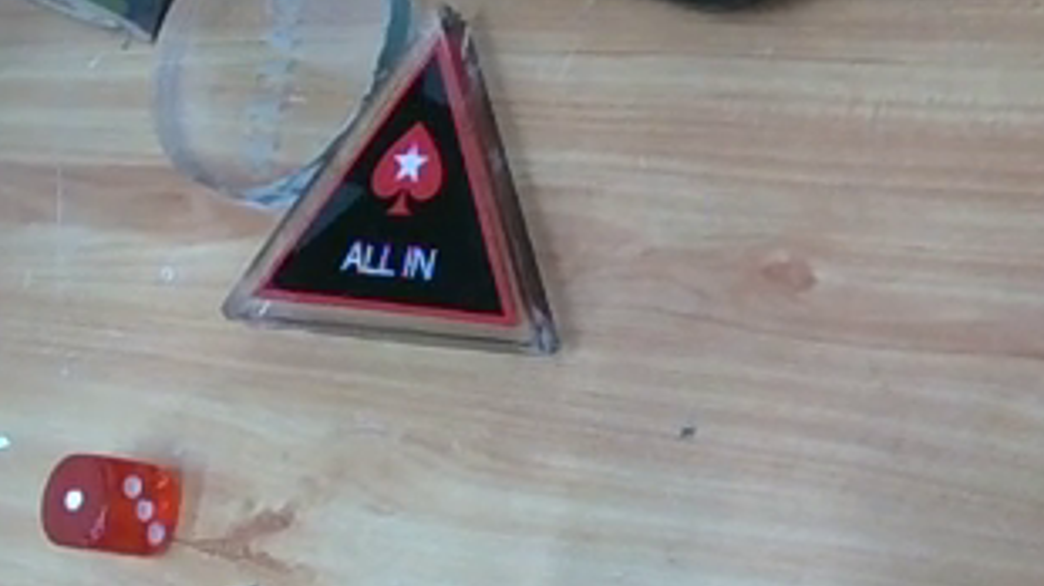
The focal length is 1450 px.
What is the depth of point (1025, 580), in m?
0.20
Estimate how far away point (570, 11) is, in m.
0.26
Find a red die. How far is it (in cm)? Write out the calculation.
Location: (112, 496)
Edges: (46, 496), (177, 512)
Apparent size = sqrt((177 - 46)**2 + (512 - 496)**2) = 132 px
Actual size ~ 2.3 cm
Depth = focal length * actual size / apparent size = 1450 * 2.3 / 132 = 25.3 cm
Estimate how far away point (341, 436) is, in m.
0.26
